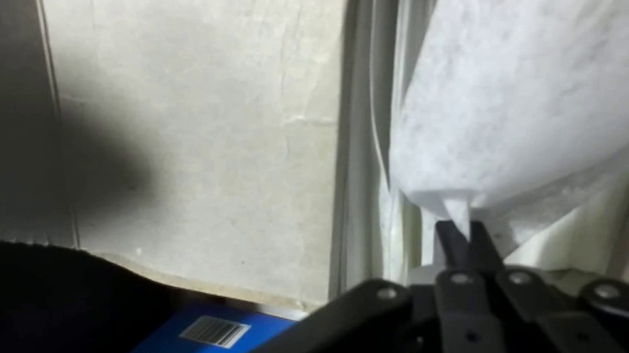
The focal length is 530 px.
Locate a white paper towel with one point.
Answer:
[552, 81]

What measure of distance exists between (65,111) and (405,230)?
14.2 cm

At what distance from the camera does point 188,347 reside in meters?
0.346

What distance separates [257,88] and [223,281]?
83mm

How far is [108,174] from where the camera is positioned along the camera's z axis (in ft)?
0.731

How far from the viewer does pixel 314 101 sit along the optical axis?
7.01 inches

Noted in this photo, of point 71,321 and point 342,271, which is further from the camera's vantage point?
point 71,321

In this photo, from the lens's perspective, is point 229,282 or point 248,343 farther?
point 248,343

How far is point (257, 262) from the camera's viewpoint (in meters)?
0.210

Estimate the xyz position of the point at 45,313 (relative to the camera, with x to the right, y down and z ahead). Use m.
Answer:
(-0.142, 0.074, 0.296)

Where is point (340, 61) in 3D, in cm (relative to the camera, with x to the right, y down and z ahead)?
(0.9, -3.6, 16.9)

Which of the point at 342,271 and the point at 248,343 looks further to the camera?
the point at 248,343

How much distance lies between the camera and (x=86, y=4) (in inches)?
7.62

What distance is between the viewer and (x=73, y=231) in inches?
9.21

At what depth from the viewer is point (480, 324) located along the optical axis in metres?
0.099

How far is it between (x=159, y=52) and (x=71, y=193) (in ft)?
0.252

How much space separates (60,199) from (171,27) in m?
0.091

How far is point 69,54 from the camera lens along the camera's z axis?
0.205 m
